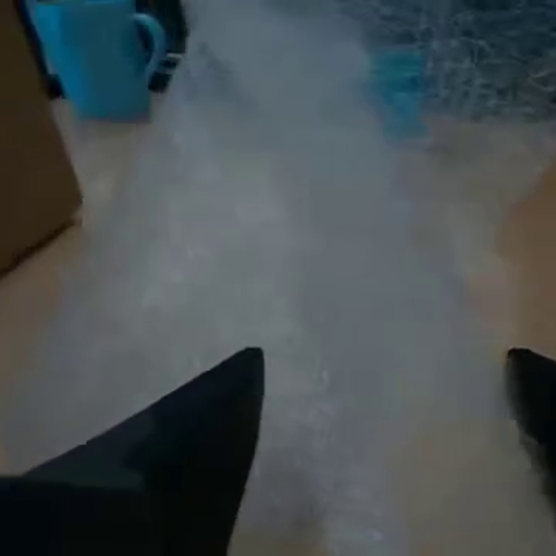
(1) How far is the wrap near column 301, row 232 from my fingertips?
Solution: 182mm
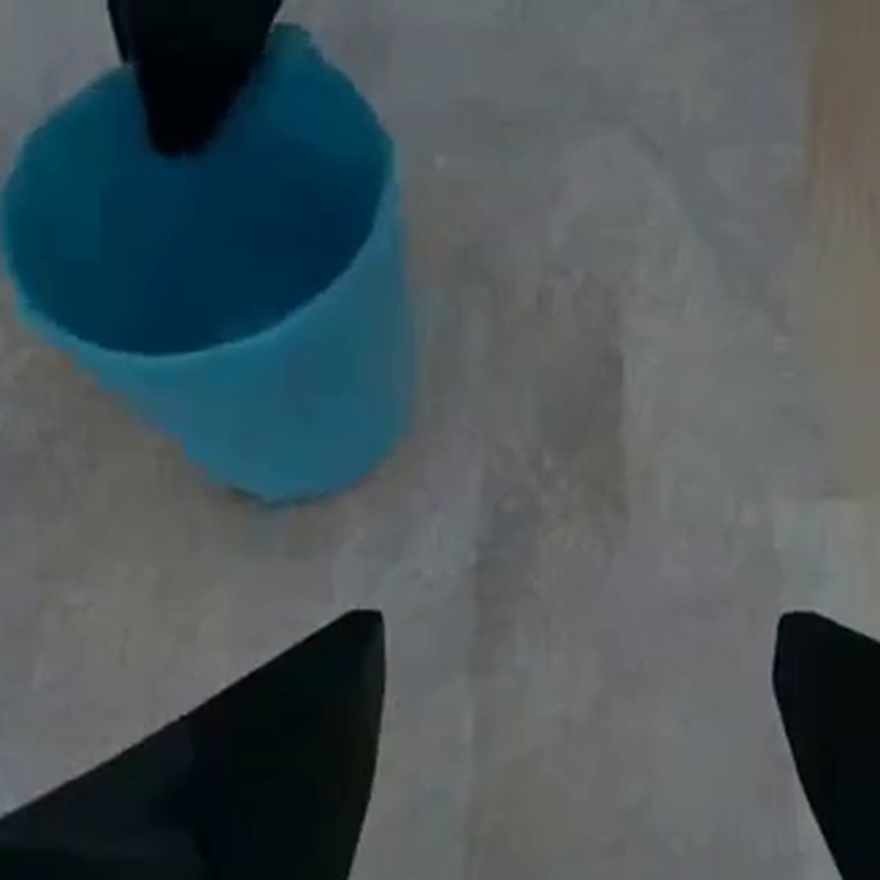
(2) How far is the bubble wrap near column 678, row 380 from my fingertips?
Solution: 178mm
